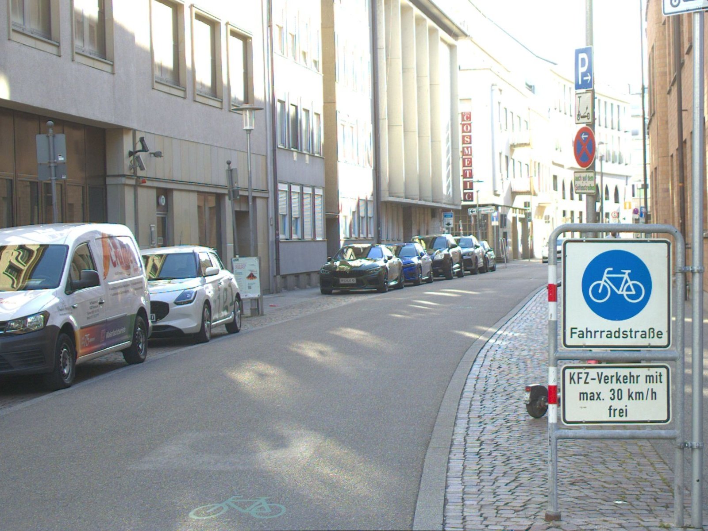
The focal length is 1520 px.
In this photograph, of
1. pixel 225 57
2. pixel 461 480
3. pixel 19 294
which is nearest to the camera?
pixel 461 480

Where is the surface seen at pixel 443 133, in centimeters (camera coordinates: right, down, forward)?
(413, -607, 7009)

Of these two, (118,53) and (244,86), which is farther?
(244,86)

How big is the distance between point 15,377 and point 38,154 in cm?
1173

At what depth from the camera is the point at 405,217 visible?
63.6 meters

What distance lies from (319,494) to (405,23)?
5499 cm

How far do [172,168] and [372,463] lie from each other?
77.5 ft

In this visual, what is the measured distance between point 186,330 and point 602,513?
14.4 m

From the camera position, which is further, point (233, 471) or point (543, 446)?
point (543, 446)

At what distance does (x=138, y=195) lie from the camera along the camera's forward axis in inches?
1231

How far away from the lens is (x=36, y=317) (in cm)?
1583

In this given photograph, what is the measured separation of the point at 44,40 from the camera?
25972 millimetres

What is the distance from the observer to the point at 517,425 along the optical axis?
1254 centimetres

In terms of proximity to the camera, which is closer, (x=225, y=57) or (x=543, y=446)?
(x=543, y=446)

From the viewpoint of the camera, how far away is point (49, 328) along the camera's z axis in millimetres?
16076

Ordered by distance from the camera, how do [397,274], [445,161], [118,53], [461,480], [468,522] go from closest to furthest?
[468,522]
[461,480]
[118,53]
[397,274]
[445,161]

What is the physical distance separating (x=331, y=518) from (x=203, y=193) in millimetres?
27492

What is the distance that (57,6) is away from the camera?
89.2ft

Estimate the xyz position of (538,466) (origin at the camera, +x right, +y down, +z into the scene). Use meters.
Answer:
(1.27, 1.37, 10.40)

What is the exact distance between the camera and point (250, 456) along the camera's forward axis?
10736 mm

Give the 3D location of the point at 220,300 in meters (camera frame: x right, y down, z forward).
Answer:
(-2.04, 0.53, 23.08)

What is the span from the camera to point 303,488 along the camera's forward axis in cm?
944

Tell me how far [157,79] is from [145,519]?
2474cm
